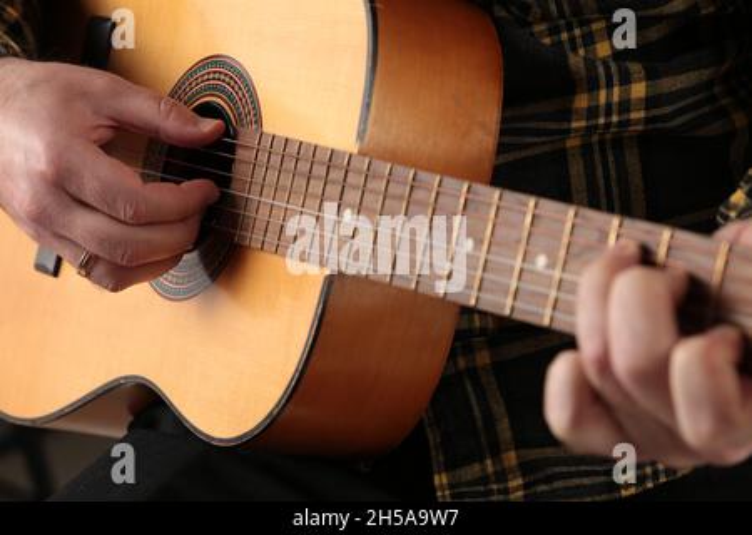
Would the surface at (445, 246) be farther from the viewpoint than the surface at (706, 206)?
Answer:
Nope
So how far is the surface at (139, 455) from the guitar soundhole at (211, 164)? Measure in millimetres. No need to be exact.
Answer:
174 mm
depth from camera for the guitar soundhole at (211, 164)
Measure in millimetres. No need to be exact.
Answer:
744 mm
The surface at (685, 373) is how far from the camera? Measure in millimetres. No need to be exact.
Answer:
529 mm
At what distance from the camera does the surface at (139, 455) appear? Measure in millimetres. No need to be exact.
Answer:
808 mm
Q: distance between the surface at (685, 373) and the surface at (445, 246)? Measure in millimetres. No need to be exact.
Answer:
125 mm
